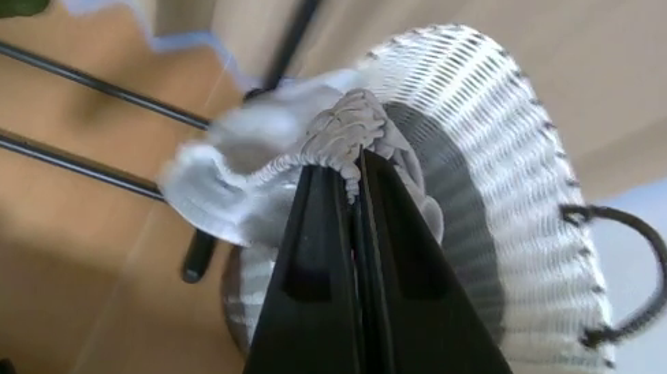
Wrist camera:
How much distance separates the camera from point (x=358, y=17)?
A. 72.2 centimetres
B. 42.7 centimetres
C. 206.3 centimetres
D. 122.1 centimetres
A

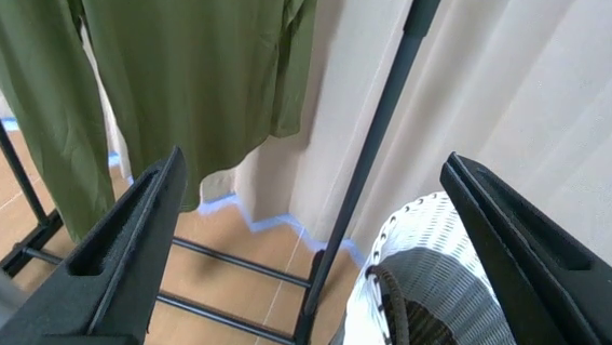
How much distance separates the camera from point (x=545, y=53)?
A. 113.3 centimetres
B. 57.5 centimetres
B

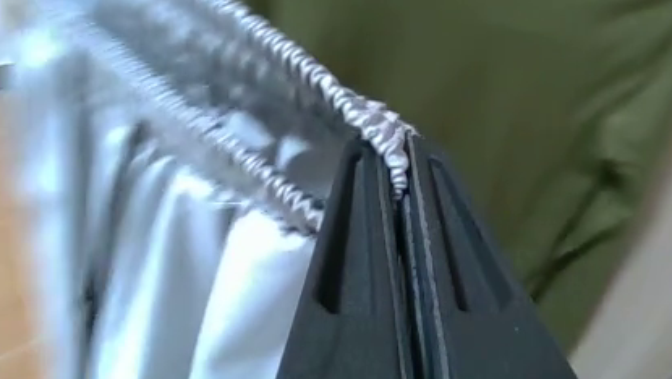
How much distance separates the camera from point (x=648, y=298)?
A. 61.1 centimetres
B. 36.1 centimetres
A

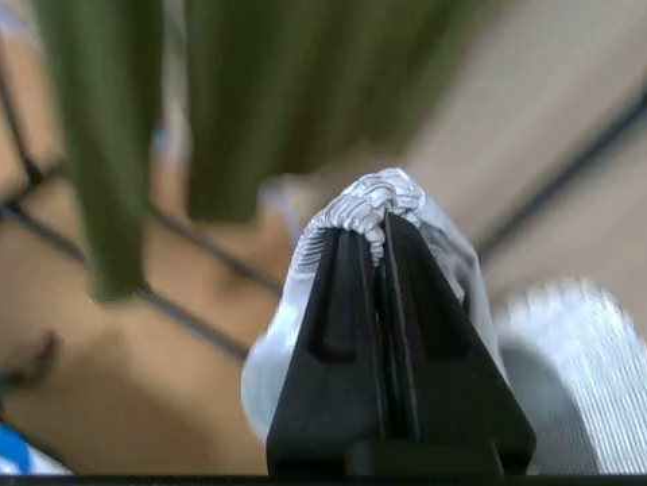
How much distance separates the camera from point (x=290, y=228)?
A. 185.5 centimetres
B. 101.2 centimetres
B

